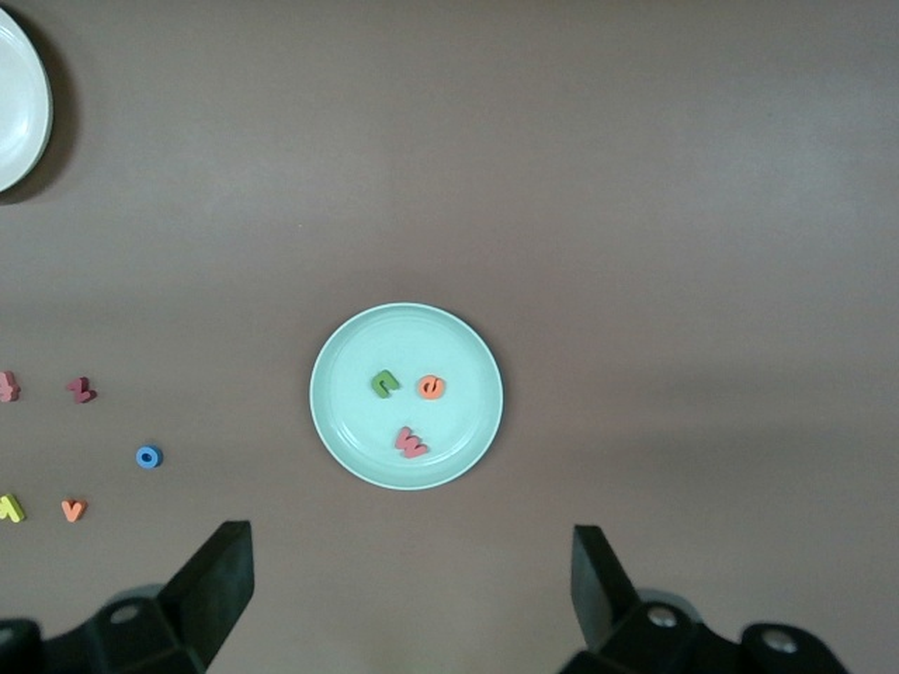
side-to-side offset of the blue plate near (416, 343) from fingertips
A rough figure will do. Left by 0.02 m
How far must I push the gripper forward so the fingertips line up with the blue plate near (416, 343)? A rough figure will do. About 0.41 m
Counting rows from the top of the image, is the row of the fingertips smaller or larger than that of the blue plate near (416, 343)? Larger
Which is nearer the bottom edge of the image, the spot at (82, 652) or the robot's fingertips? The spot at (82, 652)
